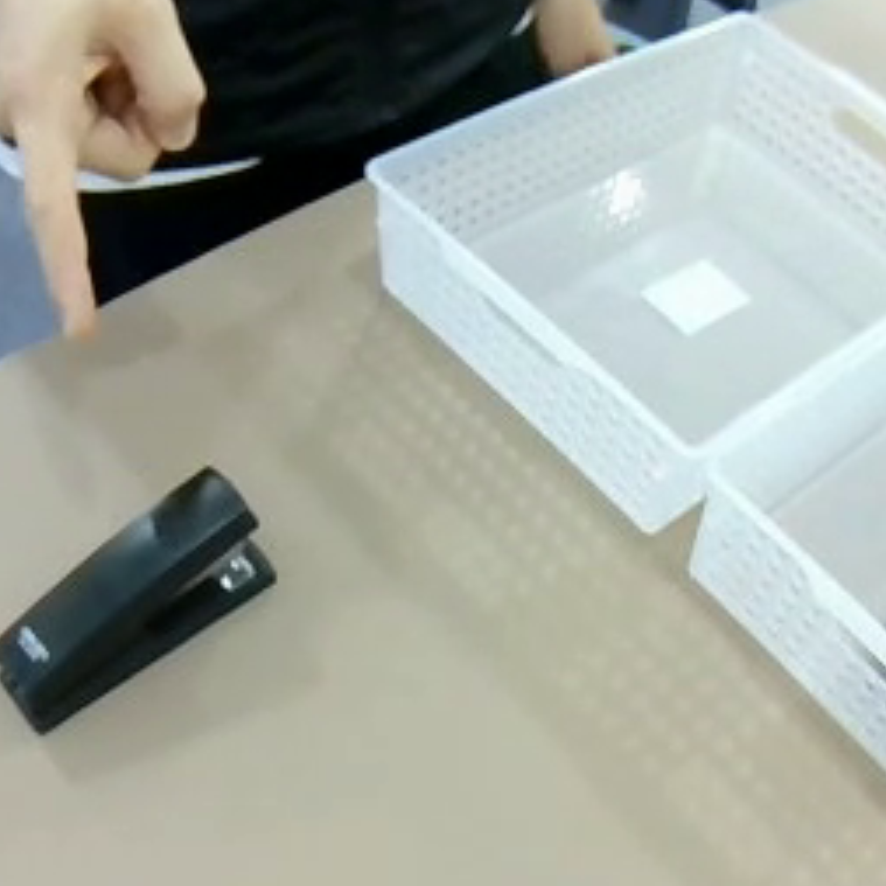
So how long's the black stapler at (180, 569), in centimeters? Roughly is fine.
11 centimeters

